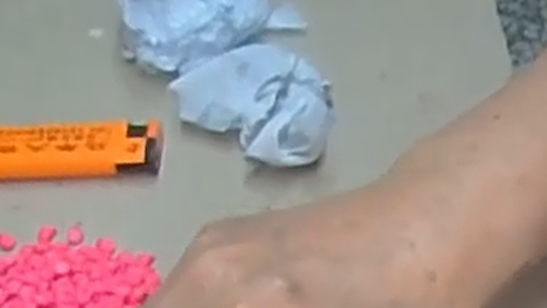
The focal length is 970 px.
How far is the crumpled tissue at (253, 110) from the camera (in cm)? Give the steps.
Edges: (171, 92), (330, 92)
Physical size ~ 6.6 cm
Size in the image = 330 - 171 = 159 px
Depth = focal length * physical size / size in the image = 970 * 6.6 / 159 = 40.3 cm
